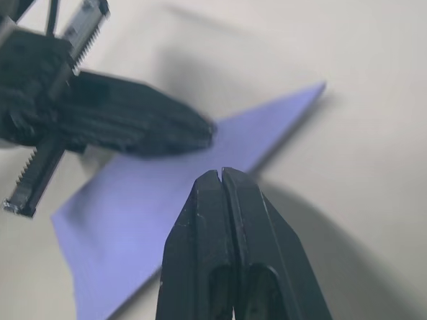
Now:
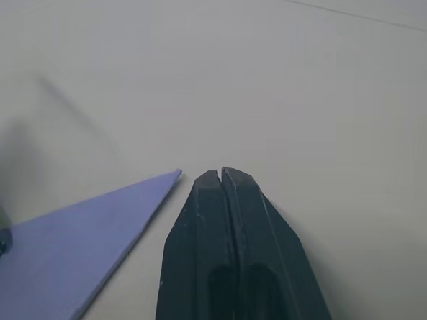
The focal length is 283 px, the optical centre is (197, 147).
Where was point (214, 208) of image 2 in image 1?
on the gripper
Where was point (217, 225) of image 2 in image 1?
on the gripper
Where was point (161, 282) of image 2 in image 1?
on the gripper
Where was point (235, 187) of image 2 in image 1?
on the gripper
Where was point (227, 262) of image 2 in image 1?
on the gripper
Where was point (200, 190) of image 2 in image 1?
on the gripper
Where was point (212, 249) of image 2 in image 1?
on the gripper
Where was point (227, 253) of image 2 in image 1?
on the gripper
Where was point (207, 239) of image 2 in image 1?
on the gripper
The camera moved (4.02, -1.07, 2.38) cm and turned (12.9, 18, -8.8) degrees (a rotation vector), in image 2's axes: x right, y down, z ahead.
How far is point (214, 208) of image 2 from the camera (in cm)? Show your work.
Same point in image 1: it moves with the camera, so can't triangulate
Estimated depth: about 7.0 cm
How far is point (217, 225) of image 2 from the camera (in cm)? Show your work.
Same point in image 1: it moves with the camera, so can't triangulate
Estimated depth: about 6.6 cm
